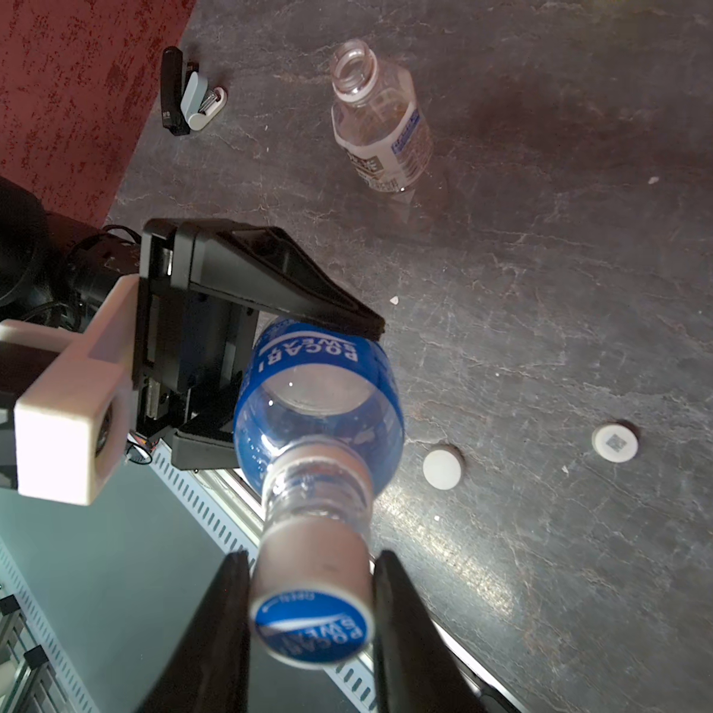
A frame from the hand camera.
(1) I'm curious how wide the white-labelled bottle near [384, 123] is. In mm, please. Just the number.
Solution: 60
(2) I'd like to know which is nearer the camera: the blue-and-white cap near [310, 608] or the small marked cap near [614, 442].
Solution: blue-and-white cap
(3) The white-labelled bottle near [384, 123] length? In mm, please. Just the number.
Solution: 116
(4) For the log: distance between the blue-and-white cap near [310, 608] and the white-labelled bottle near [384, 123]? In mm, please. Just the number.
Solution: 280
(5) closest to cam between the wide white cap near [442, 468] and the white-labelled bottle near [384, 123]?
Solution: white-labelled bottle
